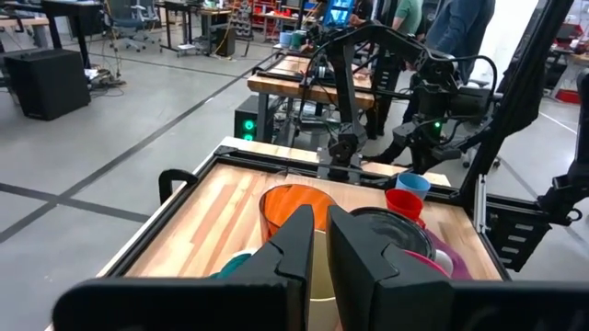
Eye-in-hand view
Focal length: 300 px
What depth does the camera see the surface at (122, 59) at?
Looks like 5.06 metres.

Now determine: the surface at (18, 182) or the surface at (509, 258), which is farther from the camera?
The surface at (18, 182) lies farther out.

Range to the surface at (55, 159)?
Its depth is about 2.33 metres.

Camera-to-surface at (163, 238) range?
That's 0.60 metres.

